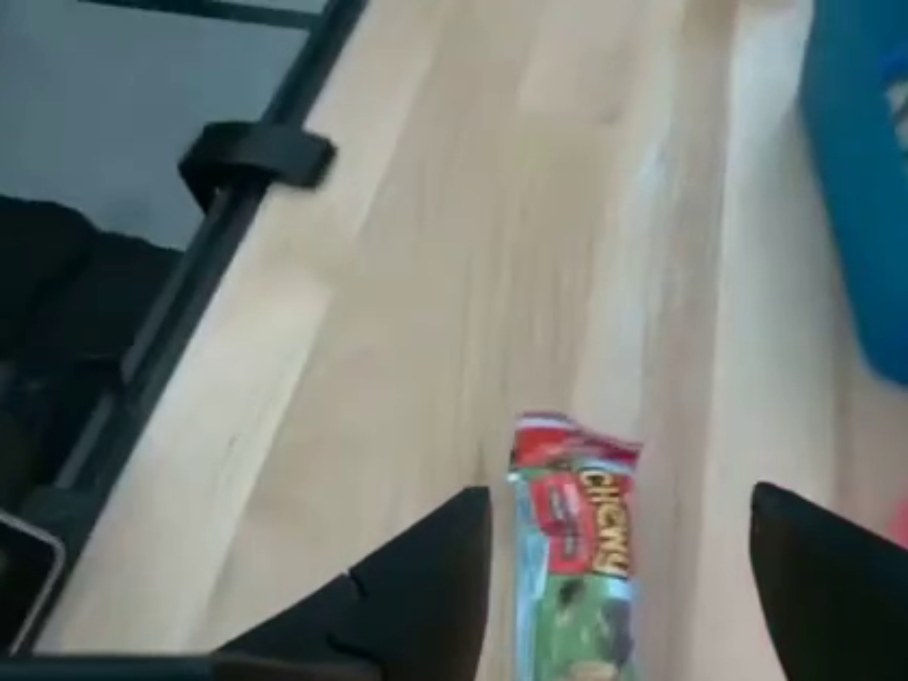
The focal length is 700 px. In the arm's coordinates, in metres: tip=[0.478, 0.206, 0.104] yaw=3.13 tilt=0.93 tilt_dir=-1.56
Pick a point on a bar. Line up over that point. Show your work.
Bar: pixel (580, 617)
Where the gripper would land: (600, 639)
Offset right in the image ≈ -0.005 m
Offset up in the image ≈ 0.006 m
Image right, in the arm's axes = (cos(yaw), sin(yaw)) = (cos(3.13), sin(3.13)) = (-1.000, 0.012)
Image up, in the arm's axes = (-sin(yaw), cos(yaw)) = (-0.012, -1.000)
Move = offset right * image right + offset up * image up = -0.005 * (-1.000, 0.012) + 0.006 * (-0.012, -1.000) = (0.005, -0.006) m
New position = tip + move = (0.478, 0.206) + (0.005, -0.006) = (0.483, 0.200) m
Distance to move = sqrt(0.005^2 + (-0.006)^2) = 0.008 m
Lined up to begin with (within 0.02 m)? 0.008 < 0.02, so yes
